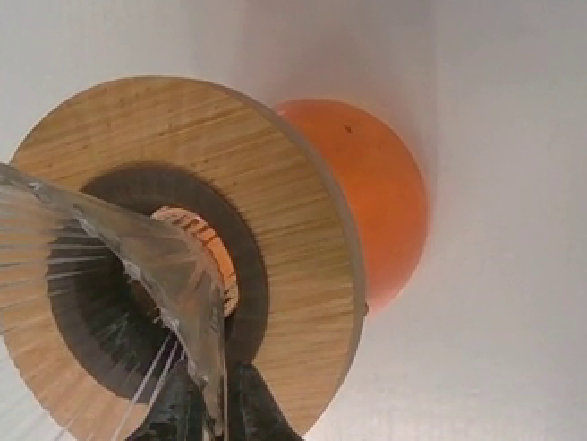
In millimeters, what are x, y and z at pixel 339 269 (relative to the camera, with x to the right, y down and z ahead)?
(9, 11, 170)

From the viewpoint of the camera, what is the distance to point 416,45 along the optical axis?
29.1 centimetres

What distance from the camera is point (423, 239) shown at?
0.981 ft

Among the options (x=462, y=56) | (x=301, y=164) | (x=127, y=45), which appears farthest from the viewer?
(x=127, y=45)

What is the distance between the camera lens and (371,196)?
10.66 inches

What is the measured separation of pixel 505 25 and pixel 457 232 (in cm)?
7.4

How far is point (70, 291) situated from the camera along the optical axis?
0.605ft

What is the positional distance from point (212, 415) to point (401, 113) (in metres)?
0.20

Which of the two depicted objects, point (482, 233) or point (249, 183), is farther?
point (482, 233)

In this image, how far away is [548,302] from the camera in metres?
0.29

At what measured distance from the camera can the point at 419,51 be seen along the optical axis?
0.954ft

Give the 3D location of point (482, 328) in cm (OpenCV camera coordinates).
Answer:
(7.1, 4.2, 30.1)

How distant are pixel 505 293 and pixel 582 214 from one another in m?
0.04

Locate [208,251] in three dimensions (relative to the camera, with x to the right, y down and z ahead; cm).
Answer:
(-1.9, 0.7, 17.2)

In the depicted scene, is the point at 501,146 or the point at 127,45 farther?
the point at 127,45

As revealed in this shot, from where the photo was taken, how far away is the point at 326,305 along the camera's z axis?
17.2 centimetres

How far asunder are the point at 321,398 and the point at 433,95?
15.0 centimetres

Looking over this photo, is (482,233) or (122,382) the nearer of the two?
(122,382)

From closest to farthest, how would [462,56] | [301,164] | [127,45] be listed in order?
[301,164] → [462,56] → [127,45]

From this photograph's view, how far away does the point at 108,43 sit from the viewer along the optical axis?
329mm

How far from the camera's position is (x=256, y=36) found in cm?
30.9

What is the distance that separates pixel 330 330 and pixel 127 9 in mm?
203

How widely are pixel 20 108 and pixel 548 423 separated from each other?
26.2cm
